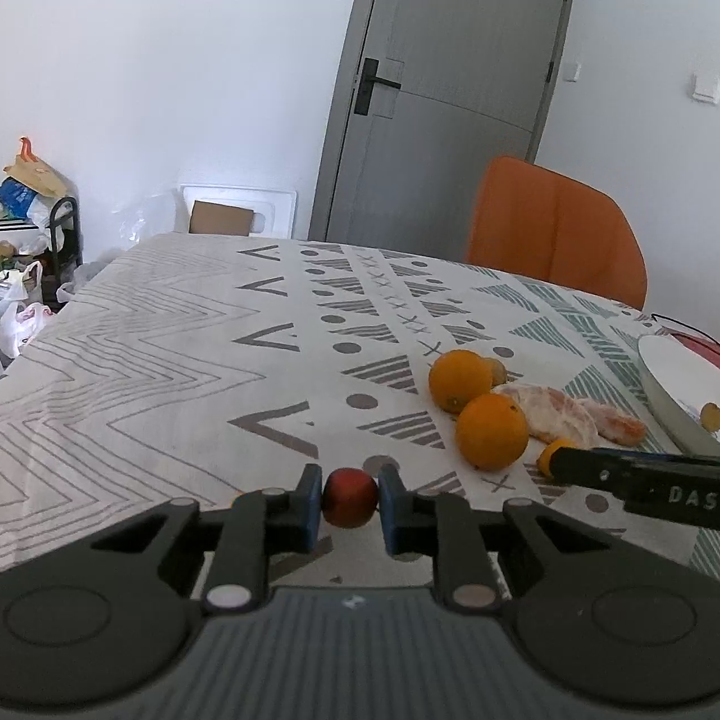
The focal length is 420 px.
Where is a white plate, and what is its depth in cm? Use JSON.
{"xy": [682, 381], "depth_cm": 34.3}
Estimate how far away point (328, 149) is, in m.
1.422
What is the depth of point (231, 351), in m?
0.256
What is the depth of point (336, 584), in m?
0.149
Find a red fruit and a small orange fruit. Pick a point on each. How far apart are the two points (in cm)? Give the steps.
Red fruit: at (351, 492), depth: about 12.8 cm
Small orange fruit: at (461, 376), depth: about 23.6 cm
Gap in the image plane: about 7.2 cm
Depth gap = 23.6 - 12.8 = 10.8 cm
Straight-line distance = sqrt(gap in the image plane^2 + depth gap^2) = sqrt(7.2^2 + 10.8^2) = 13.0 cm
